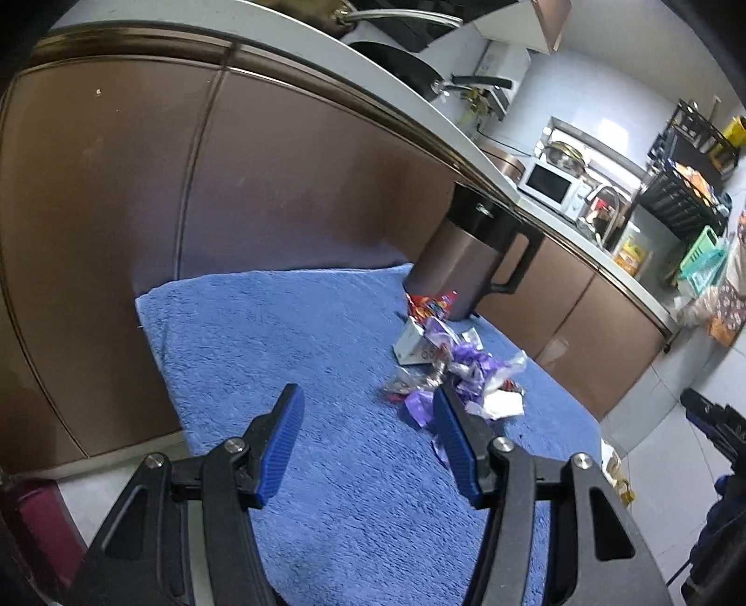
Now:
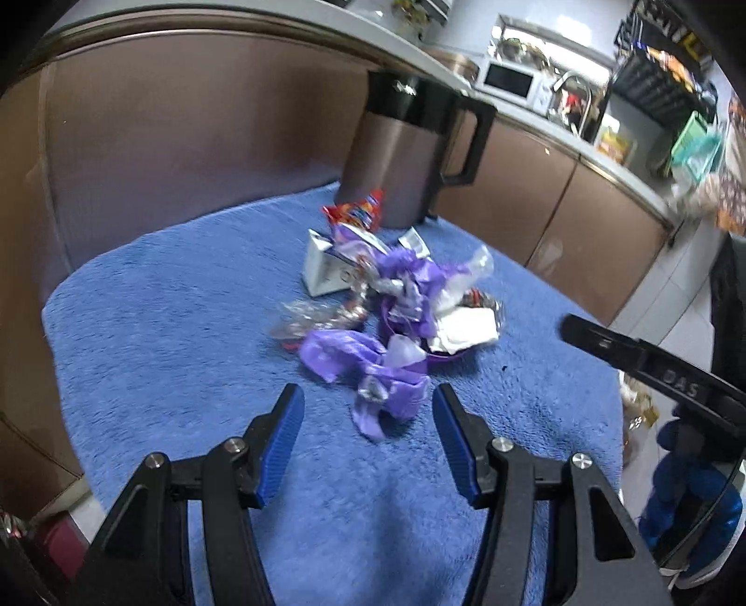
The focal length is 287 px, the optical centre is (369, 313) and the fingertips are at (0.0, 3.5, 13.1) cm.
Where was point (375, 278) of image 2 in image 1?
[451, 361]
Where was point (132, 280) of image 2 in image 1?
[251, 310]
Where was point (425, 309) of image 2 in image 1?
[483, 388]
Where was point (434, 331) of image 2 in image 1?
[482, 403]
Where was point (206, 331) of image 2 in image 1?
[327, 373]
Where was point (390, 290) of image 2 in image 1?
[457, 371]
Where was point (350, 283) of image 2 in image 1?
[429, 360]
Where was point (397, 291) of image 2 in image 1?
[463, 372]
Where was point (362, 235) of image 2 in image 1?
[445, 328]
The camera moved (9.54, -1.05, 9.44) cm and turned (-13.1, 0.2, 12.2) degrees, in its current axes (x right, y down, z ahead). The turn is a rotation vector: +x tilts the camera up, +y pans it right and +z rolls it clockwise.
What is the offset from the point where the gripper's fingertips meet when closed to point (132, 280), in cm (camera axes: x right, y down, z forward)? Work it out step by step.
Match in image 1: (251, 310)
Lens distortion: too large to triangulate
Depth by eye ≈ 21.5 cm
Right of the camera ≈ -24.0 cm
Down from the camera ≈ -3.3 cm
From the fingertips = (right, down, depth) - fingertips = (-24.0, -3.3, 21.5) - (0.0, 3.5, 13.1) = (-24.0, -6.8, 8.4) cm
Is that point where the fingertips would close? no
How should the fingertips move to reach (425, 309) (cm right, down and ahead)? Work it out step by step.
Match in image 1: (483, 388)
Lens distortion: too large to triangulate
Depth by eye ≈ 22.5 cm
Right of the camera = (x - centre x) × depth / focal length = (425 - 369) × 22.5 / 287 = 4.4 cm
Down from the camera = (y - centre y) × depth / focal length = (309 - 313) × 22.5 / 287 = -0.3 cm
From the fingertips = (right, down, depth) - fingertips = (4.4, -0.3, 22.5) - (0.0, 3.5, 13.1) = (4.4, -3.8, 9.4) cm
Is that point where the fingertips would close? no
